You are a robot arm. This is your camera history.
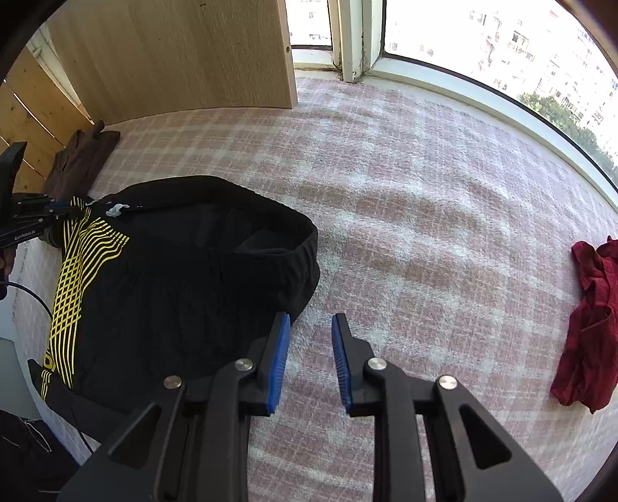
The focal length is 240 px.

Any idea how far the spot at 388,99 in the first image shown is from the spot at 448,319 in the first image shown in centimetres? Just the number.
21.8
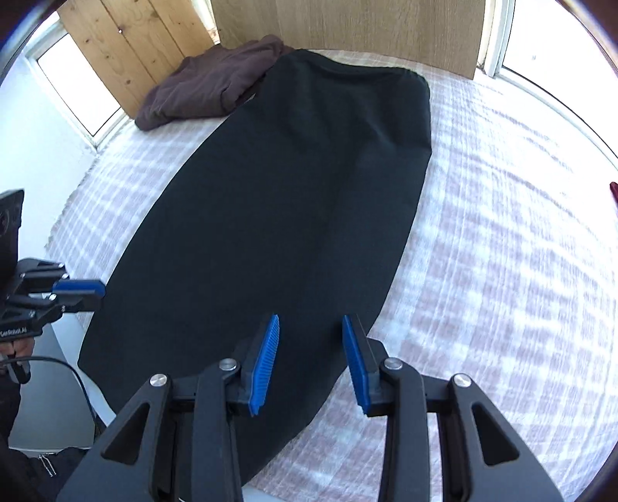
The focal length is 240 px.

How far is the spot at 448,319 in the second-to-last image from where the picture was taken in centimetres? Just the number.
13.0
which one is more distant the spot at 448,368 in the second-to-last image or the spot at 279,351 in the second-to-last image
spot at 448,368 in the second-to-last image
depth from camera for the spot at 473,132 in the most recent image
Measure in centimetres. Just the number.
19.1
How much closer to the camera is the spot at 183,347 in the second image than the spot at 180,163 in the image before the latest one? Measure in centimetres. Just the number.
6.2
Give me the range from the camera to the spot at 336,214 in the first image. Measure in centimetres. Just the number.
16.4
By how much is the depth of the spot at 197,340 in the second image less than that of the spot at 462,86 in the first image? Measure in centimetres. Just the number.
3.9
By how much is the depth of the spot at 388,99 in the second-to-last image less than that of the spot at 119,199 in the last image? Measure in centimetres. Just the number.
3.8
